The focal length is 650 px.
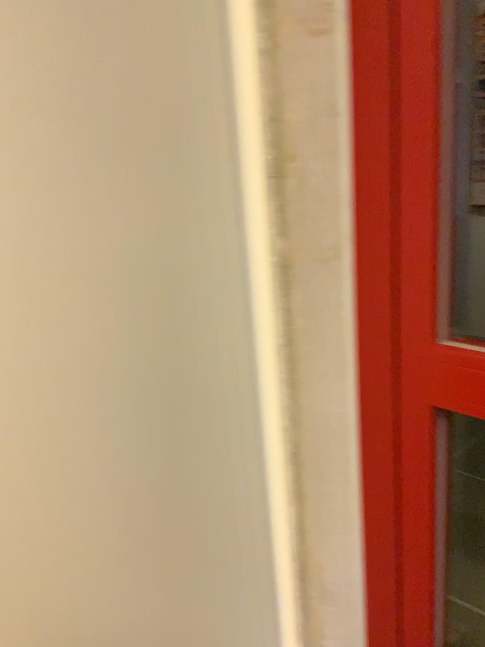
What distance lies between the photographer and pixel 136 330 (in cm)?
89

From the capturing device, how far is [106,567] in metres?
0.94

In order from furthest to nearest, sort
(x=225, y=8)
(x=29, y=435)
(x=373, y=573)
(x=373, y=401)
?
(x=373, y=573), (x=373, y=401), (x=225, y=8), (x=29, y=435)

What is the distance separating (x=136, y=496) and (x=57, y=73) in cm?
57

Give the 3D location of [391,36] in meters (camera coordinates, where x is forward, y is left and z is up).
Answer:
(0.84, -0.19, 0.36)

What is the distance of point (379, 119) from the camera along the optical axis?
874mm

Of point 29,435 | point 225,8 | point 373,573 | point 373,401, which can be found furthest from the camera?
point 373,573

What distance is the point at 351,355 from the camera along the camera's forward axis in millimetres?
1024

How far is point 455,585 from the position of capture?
6.57 ft

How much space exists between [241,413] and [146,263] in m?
0.33

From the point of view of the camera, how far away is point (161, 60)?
0.87 metres

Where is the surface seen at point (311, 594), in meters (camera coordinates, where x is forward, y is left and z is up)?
(1.16, -0.12, -0.49)

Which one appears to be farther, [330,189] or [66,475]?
[330,189]

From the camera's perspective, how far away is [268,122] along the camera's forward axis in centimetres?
91

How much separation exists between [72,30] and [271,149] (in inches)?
11.9

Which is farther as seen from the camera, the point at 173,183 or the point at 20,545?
the point at 173,183

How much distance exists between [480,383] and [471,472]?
1757mm

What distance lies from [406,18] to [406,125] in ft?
0.42

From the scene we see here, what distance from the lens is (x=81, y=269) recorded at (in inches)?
32.8

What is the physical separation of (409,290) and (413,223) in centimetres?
10

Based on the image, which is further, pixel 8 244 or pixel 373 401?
pixel 373 401

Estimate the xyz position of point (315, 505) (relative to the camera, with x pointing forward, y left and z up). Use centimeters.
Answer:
(112, -12, -31)

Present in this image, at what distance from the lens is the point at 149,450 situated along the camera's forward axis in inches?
37.5
